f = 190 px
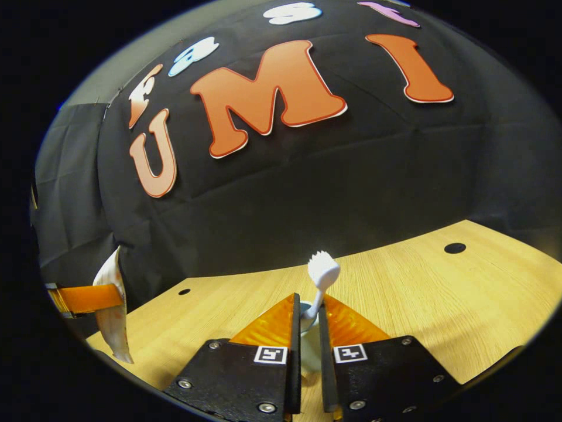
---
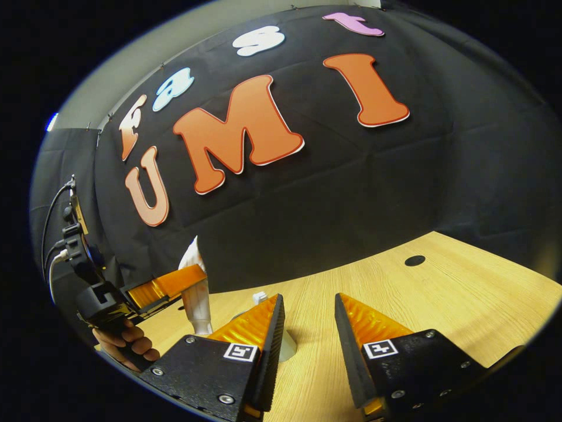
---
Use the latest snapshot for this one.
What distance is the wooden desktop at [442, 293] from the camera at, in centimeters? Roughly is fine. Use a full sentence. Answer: Looking through the camera, the wooden desktop at [442, 293] is about 20 centimeters away.
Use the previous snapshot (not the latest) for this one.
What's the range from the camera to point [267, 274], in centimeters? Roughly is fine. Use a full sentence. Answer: The photo places point [267, 274] at a depth of 56 centimeters.
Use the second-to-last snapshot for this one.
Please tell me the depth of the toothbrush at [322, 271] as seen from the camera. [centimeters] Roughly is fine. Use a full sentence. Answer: The z-distance from the camera to the toothbrush at [322, 271] is 11 centimeters.
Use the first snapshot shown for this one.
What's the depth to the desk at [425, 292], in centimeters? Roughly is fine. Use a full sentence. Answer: Judging by eye, the desk at [425, 292] is 21 centimeters from the camera.
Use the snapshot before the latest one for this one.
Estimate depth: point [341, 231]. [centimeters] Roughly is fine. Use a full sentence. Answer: The camera is separated from point [341, 231] by 48 centimeters.
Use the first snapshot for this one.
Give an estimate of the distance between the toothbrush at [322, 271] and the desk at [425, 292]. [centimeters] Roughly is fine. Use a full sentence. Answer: Between the toothbrush at [322, 271] and the desk at [425, 292], the distance is 25 centimeters.
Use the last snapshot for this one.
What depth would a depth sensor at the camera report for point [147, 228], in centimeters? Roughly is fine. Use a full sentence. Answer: From the lens, point [147, 228] is about 73 centimeters away.
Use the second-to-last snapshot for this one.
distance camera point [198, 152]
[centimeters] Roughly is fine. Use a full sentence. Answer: Seen from the camera, point [198, 152] lies at a depth of 52 centimeters.
